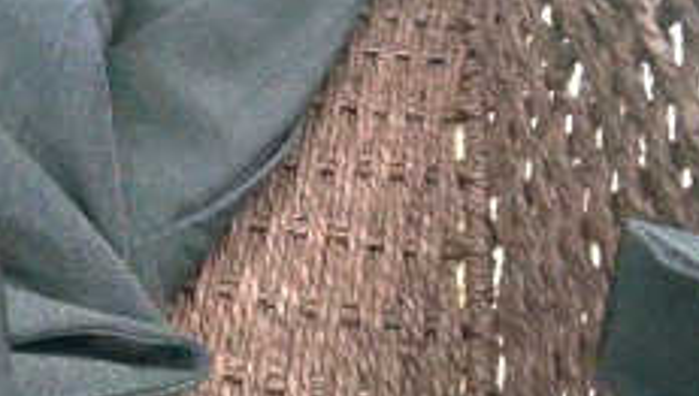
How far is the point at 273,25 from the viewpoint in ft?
0.727

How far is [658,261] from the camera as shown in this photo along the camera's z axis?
8.8 cm

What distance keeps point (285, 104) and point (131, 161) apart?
59mm

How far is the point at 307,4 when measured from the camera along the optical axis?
0.232m

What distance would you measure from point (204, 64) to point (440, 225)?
93 mm

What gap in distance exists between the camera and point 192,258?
0.654ft

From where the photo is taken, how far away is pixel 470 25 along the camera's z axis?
27.5cm

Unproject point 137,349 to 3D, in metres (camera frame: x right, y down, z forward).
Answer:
(-0.055, 0.039, 0.164)

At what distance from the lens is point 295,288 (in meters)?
0.205

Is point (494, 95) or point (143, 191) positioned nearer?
point (143, 191)

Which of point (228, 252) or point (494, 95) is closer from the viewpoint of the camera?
point (228, 252)

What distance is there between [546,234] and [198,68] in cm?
11.5

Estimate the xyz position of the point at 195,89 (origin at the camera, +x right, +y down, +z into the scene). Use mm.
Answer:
(-49, -34, 202)

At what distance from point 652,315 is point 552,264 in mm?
104

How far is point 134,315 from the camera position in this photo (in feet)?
0.540

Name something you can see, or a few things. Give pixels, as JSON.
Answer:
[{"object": "grey garment", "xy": [13, 61]}, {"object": "wicker basket", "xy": [540, 152]}]

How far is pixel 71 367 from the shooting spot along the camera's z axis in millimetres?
151
